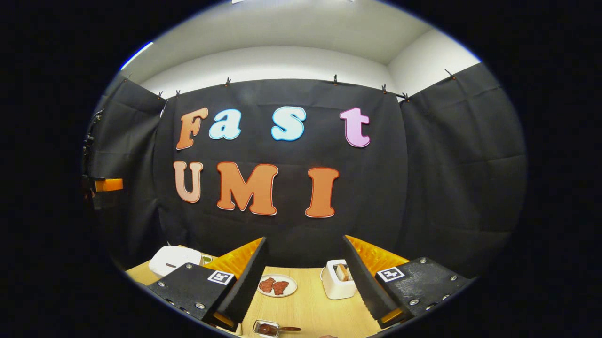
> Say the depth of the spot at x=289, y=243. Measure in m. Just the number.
0.776
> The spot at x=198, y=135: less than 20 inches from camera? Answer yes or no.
No
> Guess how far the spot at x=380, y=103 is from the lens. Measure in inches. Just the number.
33.4
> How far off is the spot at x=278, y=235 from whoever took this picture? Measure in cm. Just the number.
77.8
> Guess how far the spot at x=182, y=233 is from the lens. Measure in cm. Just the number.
77.8
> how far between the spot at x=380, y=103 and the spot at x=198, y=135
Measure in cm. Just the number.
129.0
